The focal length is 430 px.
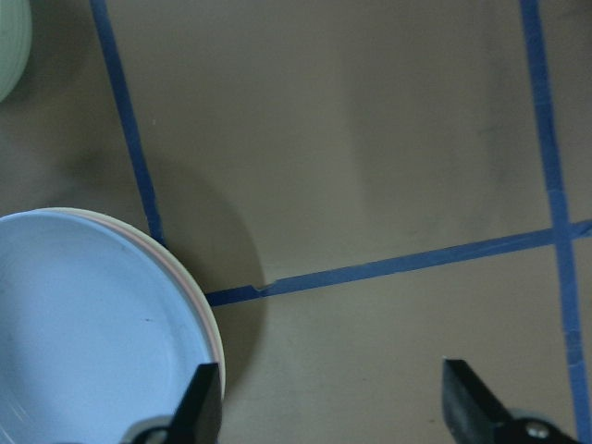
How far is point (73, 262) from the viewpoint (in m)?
0.280

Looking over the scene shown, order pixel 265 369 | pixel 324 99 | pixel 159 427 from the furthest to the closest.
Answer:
pixel 265 369, pixel 324 99, pixel 159 427

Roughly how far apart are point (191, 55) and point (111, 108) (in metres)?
0.063

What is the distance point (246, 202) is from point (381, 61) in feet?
0.384

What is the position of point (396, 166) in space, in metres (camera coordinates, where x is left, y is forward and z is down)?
(-0.057, 0.257, -0.031)

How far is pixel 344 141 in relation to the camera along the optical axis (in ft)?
0.848

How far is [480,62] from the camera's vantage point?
0.794 ft

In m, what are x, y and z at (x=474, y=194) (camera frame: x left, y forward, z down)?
(-0.103, 0.255, -0.015)

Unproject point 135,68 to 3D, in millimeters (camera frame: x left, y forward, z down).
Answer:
(103, 265, -93)

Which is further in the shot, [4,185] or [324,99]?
[4,185]

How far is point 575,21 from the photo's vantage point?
0.233 m

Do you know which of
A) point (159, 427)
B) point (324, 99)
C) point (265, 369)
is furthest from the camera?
point (265, 369)

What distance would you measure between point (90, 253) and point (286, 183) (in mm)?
134

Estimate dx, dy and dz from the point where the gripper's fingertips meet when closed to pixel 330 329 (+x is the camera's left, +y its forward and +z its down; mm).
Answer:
(-8, 120, 12)

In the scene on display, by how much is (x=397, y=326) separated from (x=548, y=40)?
0.188 m

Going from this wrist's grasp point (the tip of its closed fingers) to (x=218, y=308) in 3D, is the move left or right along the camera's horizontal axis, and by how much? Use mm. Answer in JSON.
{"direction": "left", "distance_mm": 66}

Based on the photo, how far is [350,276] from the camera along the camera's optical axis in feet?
0.892

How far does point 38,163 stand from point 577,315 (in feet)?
1.174

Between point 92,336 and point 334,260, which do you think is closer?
point 334,260

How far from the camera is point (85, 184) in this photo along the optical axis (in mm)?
283

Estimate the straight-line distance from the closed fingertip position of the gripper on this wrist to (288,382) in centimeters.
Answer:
14.1

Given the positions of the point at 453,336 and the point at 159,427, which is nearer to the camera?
the point at 159,427

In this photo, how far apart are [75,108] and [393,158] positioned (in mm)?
204

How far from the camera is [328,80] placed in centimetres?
25.3

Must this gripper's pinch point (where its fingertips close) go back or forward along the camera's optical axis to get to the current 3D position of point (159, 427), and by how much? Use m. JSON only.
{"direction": "back", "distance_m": 0.053}

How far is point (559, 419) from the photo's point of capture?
0.272m

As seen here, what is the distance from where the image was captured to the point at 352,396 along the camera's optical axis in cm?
28.6
